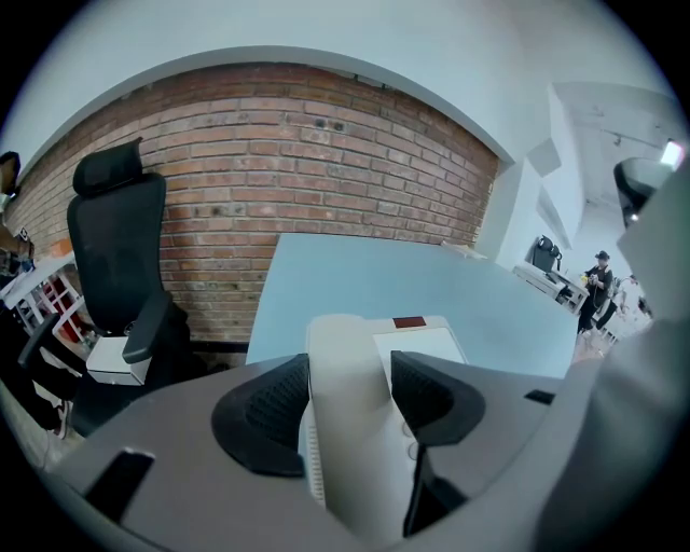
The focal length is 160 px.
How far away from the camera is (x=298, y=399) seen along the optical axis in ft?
0.235

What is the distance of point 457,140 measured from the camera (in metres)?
0.613

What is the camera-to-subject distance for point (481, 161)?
698 millimetres

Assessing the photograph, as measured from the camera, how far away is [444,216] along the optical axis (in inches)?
32.11

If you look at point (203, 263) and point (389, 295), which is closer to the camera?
point (389, 295)

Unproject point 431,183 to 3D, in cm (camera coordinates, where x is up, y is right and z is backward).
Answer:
(45.7, 43.0, -70.5)

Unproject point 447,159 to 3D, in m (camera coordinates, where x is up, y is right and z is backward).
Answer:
(0.597, 0.524, -0.657)

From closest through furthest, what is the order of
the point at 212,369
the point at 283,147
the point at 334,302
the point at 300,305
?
1. the point at 300,305
2. the point at 334,302
3. the point at 283,147
4. the point at 212,369

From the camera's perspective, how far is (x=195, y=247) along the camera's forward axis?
0.546 meters

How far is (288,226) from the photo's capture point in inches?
24.95

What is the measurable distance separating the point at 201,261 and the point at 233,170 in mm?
410

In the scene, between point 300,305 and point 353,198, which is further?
point 353,198

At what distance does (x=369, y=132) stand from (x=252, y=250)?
689 mm

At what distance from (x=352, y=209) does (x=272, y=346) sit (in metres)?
0.619

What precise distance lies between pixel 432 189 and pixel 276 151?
734 mm

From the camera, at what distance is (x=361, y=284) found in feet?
1.224

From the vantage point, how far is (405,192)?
0.696 meters

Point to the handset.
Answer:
(350, 431)
